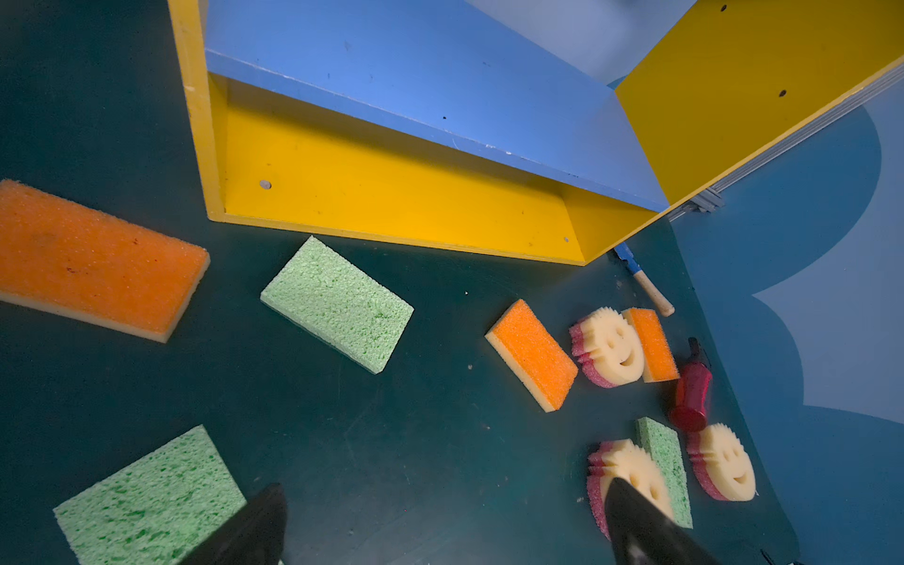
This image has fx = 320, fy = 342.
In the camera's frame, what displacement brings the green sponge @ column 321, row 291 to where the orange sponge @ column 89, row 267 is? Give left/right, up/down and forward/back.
12.7 cm left / 1.1 cm up / 6.7 cm back
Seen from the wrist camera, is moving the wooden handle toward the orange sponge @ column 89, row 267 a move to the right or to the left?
left
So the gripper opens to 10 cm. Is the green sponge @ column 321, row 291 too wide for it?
nope
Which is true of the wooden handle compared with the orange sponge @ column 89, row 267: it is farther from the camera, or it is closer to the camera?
farther
